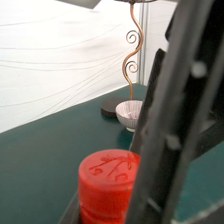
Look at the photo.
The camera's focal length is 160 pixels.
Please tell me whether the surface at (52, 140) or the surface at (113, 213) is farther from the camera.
the surface at (52, 140)

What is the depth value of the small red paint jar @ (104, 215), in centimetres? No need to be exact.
7cm

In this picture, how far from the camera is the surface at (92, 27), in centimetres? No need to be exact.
58cm

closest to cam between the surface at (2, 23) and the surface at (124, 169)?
the surface at (124, 169)

